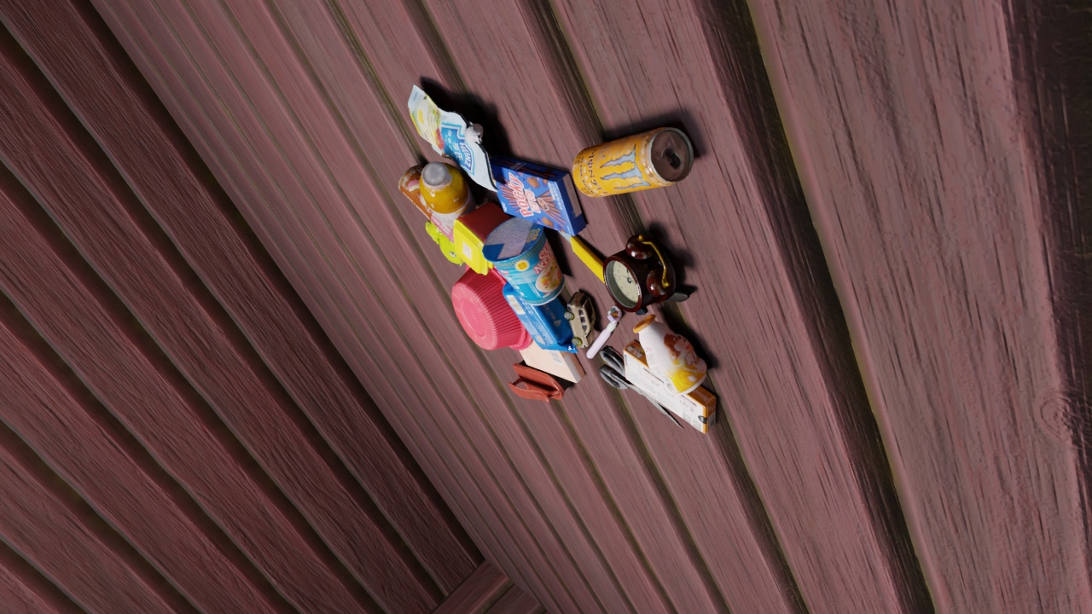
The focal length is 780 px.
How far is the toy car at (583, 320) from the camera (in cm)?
118.4
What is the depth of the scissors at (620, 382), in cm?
122.9
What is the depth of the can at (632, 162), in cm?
83.0
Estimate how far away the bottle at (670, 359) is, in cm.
102.4
